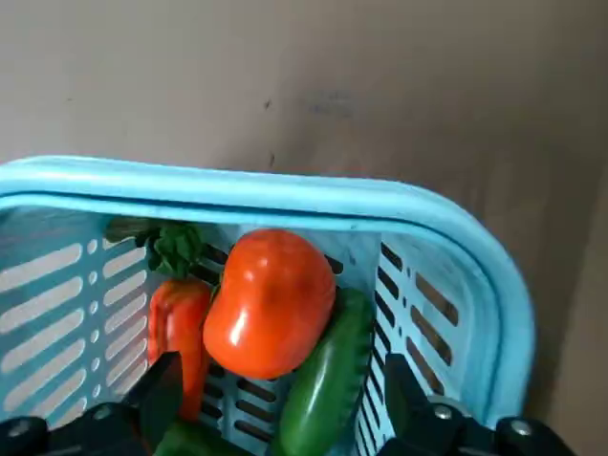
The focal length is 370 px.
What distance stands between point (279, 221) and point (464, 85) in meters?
0.199

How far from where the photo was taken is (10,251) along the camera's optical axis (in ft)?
0.447

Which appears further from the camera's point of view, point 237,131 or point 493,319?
point 237,131

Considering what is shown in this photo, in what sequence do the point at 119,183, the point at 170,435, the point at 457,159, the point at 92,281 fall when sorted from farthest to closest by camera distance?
the point at 457,159
the point at 170,435
the point at 92,281
the point at 119,183

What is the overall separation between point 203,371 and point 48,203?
174 mm

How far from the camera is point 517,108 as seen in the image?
246 millimetres

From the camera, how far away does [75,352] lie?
18.3 centimetres

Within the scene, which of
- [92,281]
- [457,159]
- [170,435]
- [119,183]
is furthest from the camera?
[457,159]

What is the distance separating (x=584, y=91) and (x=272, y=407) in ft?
1.034

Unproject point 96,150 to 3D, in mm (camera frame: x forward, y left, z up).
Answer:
(252, 142, 53)

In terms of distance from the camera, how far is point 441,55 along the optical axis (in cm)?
24.0

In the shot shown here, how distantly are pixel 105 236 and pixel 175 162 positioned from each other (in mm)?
77

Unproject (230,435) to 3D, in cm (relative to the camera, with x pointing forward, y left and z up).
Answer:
(29.2, 5.8, -16.5)

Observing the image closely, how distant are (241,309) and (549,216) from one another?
223 mm

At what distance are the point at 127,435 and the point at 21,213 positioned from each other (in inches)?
3.15

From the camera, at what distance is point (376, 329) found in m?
0.241

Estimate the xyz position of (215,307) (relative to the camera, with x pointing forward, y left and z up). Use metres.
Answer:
(0.205, 0.049, -0.044)

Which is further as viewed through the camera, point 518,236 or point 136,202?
point 518,236

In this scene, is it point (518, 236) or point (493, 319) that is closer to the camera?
point (493, 319)

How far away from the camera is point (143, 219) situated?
0.212m

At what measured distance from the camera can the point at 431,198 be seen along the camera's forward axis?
0.108 m

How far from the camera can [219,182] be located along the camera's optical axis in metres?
0.105

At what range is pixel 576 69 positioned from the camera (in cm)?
24.1
